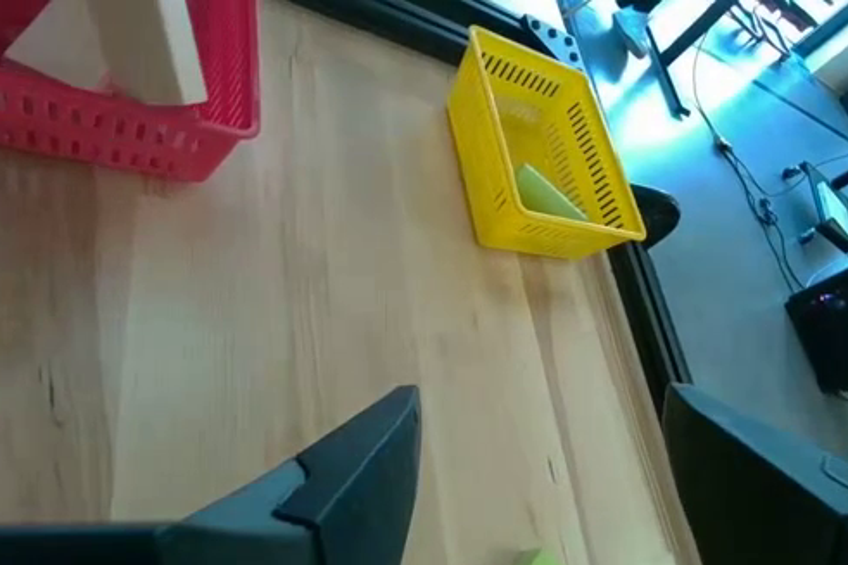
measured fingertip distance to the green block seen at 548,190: 30 cm.
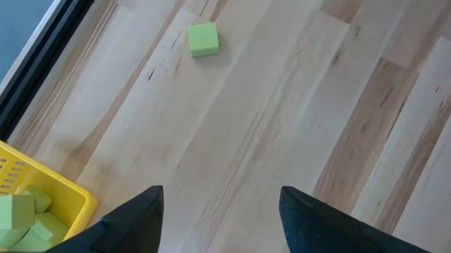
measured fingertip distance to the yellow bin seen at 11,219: 22 cm.
